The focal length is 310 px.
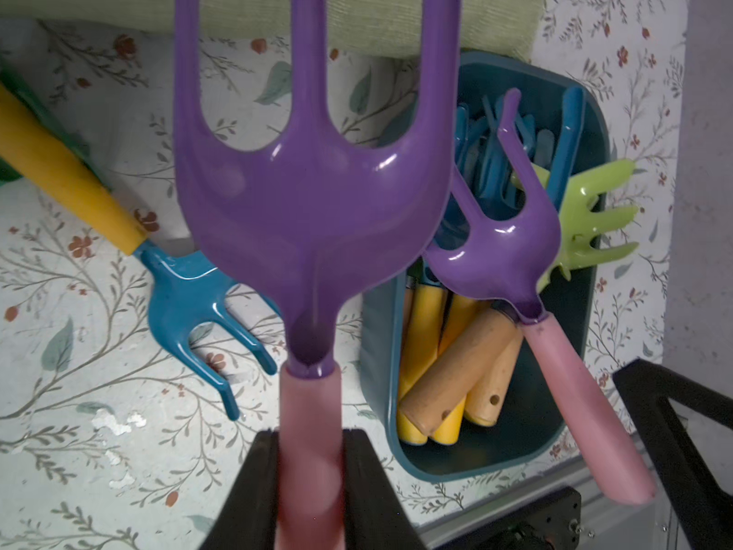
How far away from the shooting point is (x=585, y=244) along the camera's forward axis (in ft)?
0.775

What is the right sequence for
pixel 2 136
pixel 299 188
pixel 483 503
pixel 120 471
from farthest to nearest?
pixel 483 503 > pixel 120 471 > pixel 2 136 > pixel 299 188

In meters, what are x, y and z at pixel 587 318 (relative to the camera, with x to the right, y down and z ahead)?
(0.162, 0.030, 0.261)

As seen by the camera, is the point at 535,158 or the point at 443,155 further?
the point at 535,158

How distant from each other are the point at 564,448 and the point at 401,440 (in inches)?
9.76

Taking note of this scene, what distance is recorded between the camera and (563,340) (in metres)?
0.194

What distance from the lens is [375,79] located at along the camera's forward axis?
22.9 cm

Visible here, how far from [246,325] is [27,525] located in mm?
169

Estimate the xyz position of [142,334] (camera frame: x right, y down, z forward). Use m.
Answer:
(-0.140, 0.035, 0.172)

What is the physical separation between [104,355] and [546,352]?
260 mm

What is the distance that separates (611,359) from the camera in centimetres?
38.2

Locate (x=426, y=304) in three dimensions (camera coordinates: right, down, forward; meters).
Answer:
(0.039, 0.019, 0.227)

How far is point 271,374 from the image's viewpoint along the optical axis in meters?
0.209

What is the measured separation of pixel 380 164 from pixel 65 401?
0.222 metres

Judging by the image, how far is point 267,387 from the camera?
210mm

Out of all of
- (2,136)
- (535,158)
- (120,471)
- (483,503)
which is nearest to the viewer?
(2,136)

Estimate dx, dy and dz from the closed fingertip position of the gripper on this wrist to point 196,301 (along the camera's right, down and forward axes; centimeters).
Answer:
(-8.8, -3.5, 7.9)

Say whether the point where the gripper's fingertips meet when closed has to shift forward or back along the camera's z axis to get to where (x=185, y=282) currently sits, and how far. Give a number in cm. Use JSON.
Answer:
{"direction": "forward", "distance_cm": 7.6}

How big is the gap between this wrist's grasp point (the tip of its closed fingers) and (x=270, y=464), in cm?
2.2

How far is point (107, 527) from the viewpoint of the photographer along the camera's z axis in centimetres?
17.4

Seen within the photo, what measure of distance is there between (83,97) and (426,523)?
1.318 ft

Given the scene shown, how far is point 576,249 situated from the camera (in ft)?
0.772

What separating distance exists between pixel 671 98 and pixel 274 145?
47.2 cm

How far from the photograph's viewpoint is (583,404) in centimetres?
18.7

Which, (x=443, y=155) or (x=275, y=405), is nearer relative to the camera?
(x=443, y=155)

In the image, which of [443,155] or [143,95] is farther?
[143,95]

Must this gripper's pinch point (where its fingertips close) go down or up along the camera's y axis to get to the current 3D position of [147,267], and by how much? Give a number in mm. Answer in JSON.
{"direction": "up", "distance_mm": 54}
